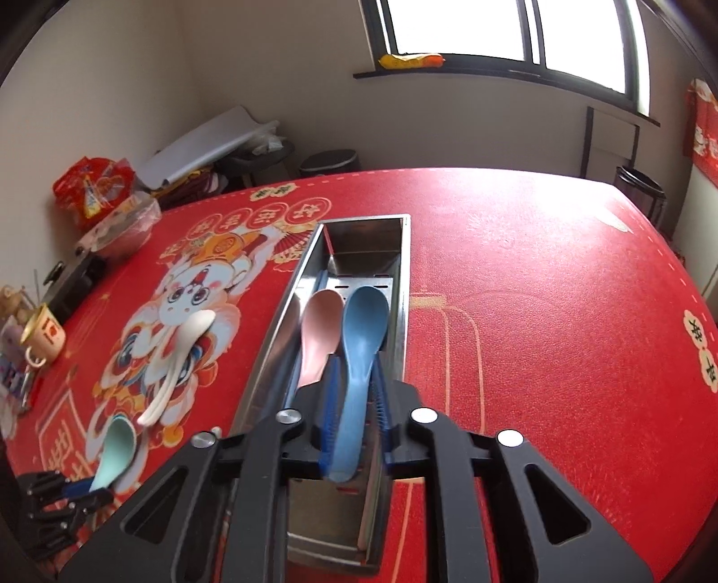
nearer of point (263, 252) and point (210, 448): point (210, 448)
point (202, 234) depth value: 42.9 centimetres
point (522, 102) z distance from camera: 76.0 centimetres
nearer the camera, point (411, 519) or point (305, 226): point (411, 519)
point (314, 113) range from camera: 98.3 centimetres
